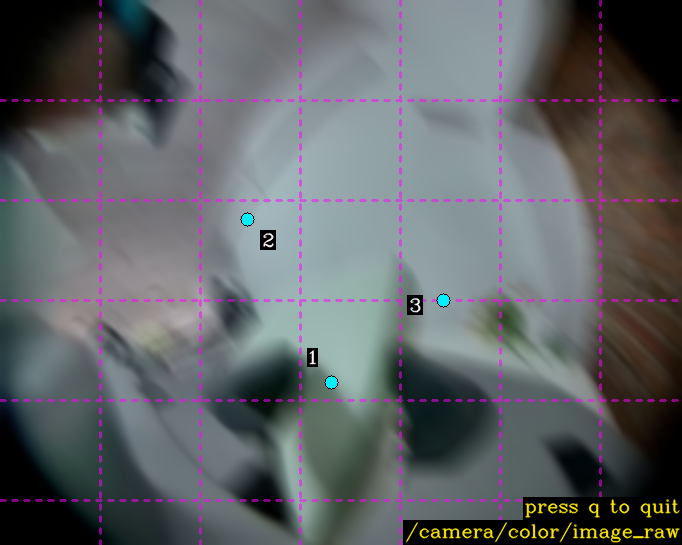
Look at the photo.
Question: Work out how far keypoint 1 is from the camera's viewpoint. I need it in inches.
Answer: Maybe 3.3 inches.

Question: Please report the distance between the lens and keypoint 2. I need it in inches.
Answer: It's 57.6 inches away.

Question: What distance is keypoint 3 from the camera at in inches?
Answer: Estimated at 25.9 inches.

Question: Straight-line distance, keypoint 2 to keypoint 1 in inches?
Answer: Estimated: 70.2 inches.

